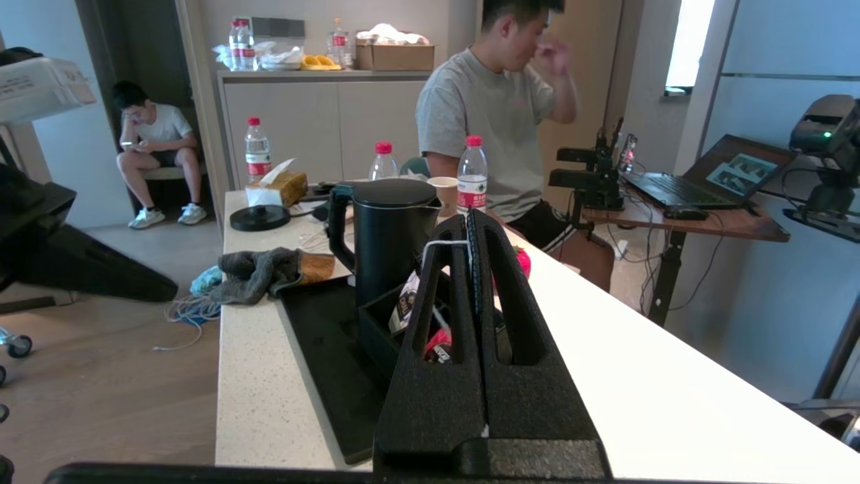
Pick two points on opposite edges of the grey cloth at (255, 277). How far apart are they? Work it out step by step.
Actual span ≈ 13.7 cm
Endpoints: (225, 280), (300, 273)
Span in pixels = √((300 − 225)² + (280 − 273)²) = 75 px
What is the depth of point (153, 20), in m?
3.110
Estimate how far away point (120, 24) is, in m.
3.034
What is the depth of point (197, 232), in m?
3.212
